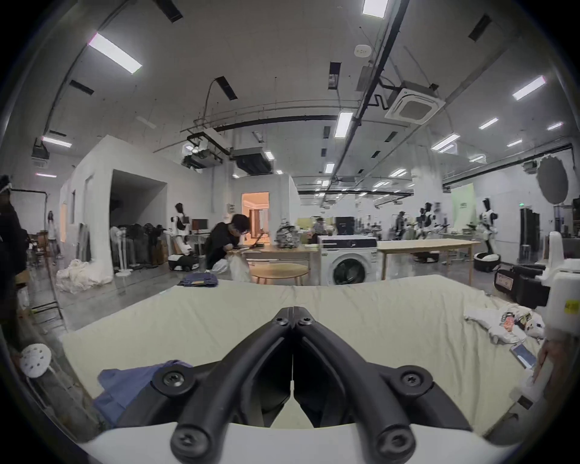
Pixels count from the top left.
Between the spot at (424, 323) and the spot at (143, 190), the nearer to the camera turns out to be the spot at (424, 323).
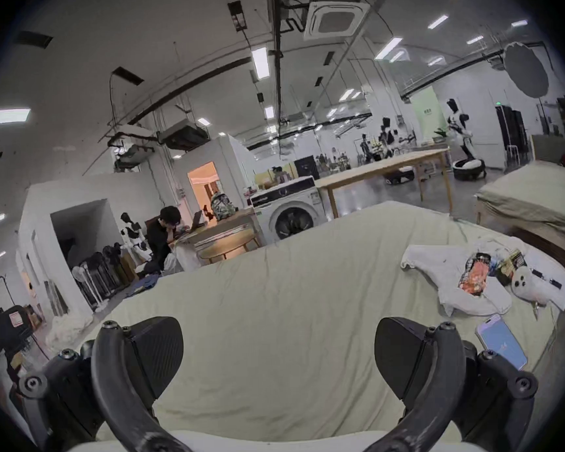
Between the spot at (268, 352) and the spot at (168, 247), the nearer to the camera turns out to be the spot at (268, 352).
